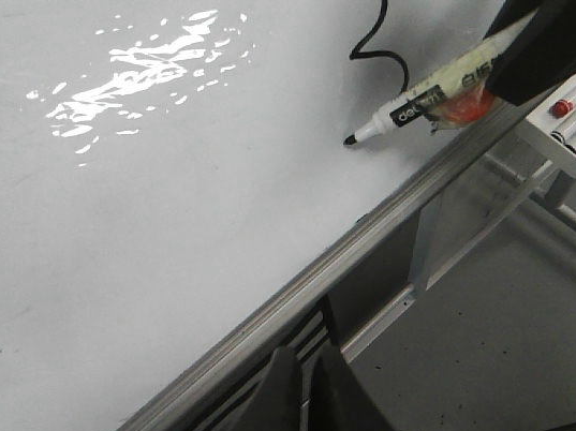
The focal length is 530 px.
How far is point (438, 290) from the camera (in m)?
1.153
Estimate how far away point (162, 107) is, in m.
0.235
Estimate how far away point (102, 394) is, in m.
0.254
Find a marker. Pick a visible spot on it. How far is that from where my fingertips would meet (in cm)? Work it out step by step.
Where the fingertips would meet: pixel (304, 386), depth ≈ 11.6 cm
Marker: pixel (467, 70), depth ≈ 23.2 cm
Ahead = object depth − fingertip depth = 23.2 − 11.6 = 11.6 cm
Right of the fingertips ≈ 7.1 cm
Down from the fingertips ≈ -10.5 cm
Total distance = √(ahead² + right² + down²) = √(11.6² + 7.1² + (-10.5)²) = 17.2 cm
